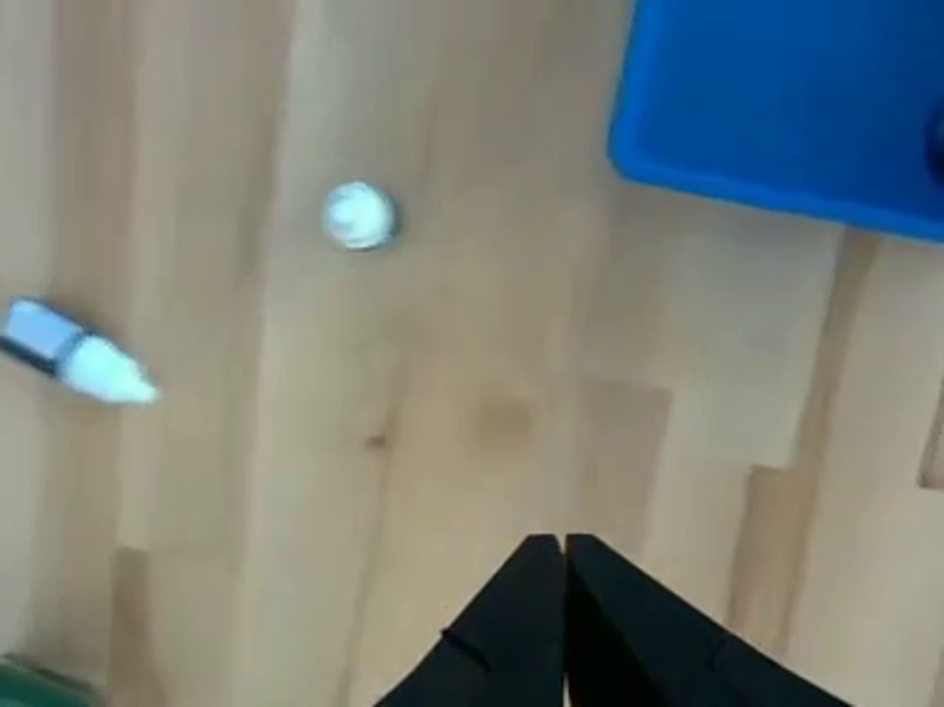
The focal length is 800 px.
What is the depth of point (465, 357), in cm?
26.0
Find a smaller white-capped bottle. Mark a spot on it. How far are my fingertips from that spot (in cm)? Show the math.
Where the fingertips would meet: at (578, 581), depth ≈ 10.9 cm
Smaller white-capped bottle: at (40, 334), depth ≈ 24.0 cm
Forward = object depth - fingertip depth = 24.0 - 10.9 = 13.1 cm
Right of the fingertips ≈ -14.9 cm
Down from the fingertips ≈ -5.1 cm
Total distance = √(forward² + right² + down²) = √(13.1² + (-14.9)² + (-5.1)²) = 20.5 cm
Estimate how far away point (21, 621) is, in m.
0.277
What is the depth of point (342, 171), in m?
0.248
